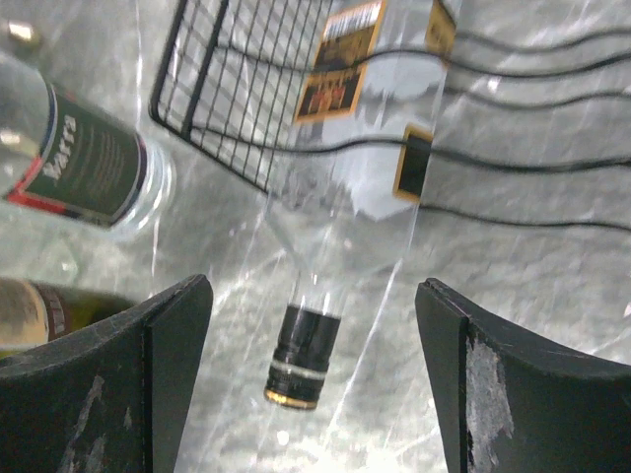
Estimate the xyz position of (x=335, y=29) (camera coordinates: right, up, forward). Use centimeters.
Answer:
(1.1, 11.6, 23.7)

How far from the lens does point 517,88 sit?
0.268 metres

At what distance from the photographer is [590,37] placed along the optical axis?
25.8cm

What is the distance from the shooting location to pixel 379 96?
0.702ft

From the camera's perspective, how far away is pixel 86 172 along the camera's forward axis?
274mm

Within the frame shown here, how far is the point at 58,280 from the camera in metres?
0.372

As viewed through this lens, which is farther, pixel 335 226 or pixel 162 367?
pixel 335 226

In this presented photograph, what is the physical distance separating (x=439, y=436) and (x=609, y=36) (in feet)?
0.859

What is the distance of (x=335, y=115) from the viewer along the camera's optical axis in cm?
21.9

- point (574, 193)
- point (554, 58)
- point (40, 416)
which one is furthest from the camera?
point (554, 58)

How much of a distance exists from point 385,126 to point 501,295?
0.120m

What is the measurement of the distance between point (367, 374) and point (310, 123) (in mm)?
154

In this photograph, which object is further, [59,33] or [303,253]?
[59,33]

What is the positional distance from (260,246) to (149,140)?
0.126m

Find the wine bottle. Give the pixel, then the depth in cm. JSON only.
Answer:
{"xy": [354, 149], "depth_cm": 21.6}

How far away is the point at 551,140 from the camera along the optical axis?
0.253m

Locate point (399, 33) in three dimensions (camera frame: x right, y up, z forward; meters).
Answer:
(0.044, 0.106, 0.219)

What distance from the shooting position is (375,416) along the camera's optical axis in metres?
0.257
